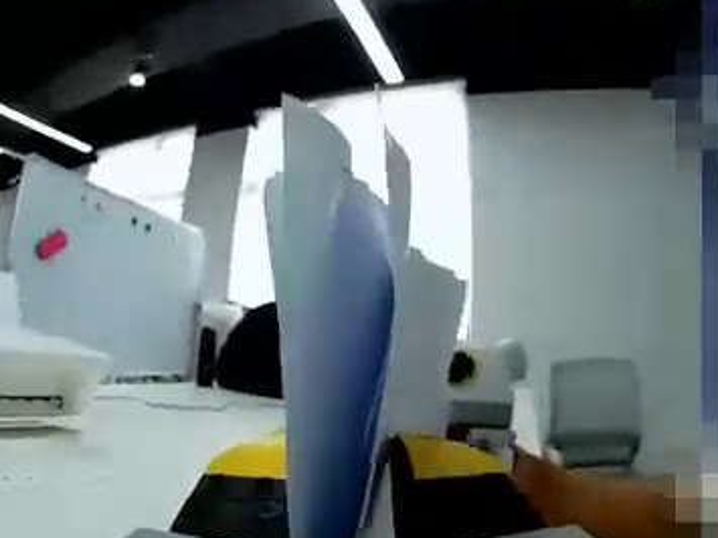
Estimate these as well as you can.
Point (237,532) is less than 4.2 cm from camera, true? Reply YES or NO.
NO
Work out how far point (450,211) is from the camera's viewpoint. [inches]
Around 109.4 in.
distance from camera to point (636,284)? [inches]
It's roughly 88.3 in from the lens.
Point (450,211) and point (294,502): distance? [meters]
Best guess: 2.809 m.
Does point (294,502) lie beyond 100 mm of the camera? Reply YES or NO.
NO
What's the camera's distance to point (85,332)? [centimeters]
Depth: 113.2 cm.
